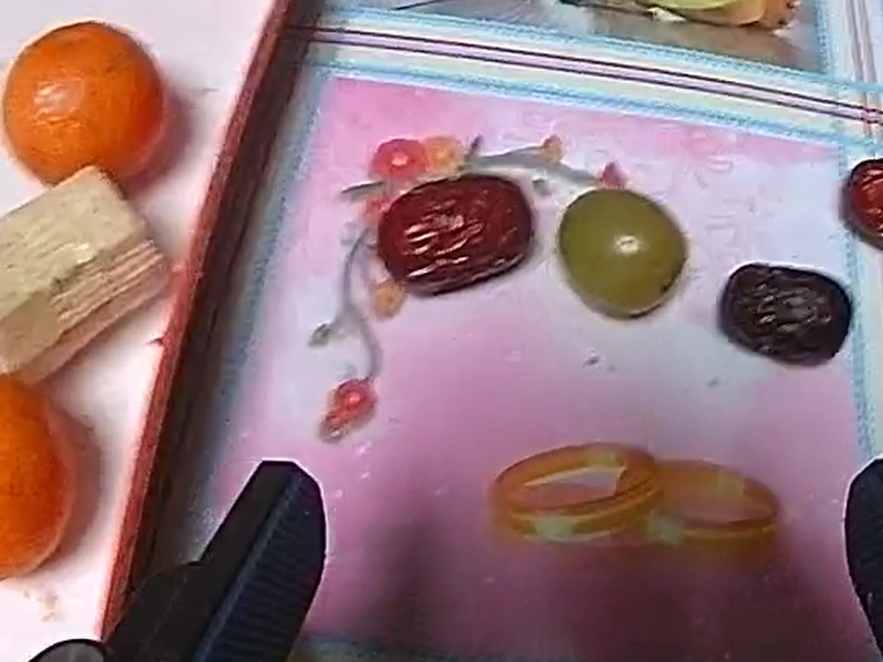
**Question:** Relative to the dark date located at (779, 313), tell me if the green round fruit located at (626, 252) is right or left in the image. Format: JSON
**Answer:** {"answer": "left"}

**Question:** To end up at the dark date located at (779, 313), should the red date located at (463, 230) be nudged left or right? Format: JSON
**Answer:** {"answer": "right"}

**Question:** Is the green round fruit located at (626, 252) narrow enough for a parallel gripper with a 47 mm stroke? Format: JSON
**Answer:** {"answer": true}

